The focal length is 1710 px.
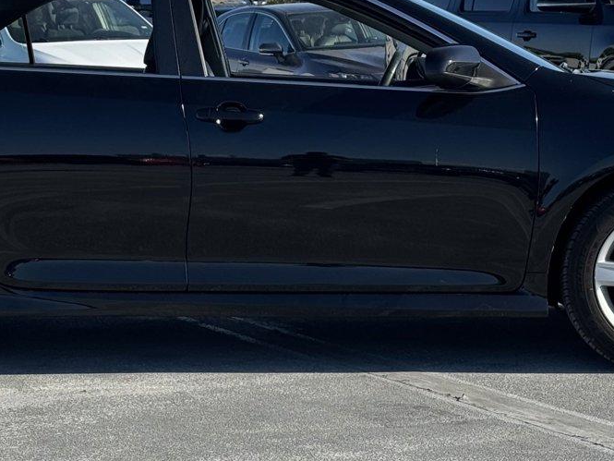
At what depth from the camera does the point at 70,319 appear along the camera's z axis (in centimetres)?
797

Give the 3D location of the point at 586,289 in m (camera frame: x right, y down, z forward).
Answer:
(1.08, 0.23, 6.66)

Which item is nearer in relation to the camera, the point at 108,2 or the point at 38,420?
the point at 38,420

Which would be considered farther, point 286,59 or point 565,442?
point 286,59

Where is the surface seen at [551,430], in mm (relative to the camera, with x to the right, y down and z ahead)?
(818, 666, 5806)

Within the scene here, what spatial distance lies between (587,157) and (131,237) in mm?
1772

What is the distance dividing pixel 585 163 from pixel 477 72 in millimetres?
538

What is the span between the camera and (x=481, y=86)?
6565 mm

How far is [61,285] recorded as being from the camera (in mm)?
6581

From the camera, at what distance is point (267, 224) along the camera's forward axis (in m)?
6.53

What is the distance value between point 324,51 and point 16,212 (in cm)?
160

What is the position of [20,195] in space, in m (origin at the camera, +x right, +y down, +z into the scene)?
(-1.10, -0.13, 6.53)

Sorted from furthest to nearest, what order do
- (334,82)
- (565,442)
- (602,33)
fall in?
(602,33), (334,82), (565,442)

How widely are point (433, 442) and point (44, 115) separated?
202cm

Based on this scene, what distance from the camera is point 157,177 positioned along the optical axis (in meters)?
6.51

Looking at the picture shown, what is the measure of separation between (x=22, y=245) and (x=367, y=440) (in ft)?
5.57

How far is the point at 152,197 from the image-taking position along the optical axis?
6.52 m

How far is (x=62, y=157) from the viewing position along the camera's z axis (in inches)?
256

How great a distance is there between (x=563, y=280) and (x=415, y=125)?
32.9 inches

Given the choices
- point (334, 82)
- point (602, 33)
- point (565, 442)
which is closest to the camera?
point (565, 442)

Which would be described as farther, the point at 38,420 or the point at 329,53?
the point at 329,53

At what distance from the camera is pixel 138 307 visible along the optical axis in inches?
259

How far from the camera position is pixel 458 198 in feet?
21.5
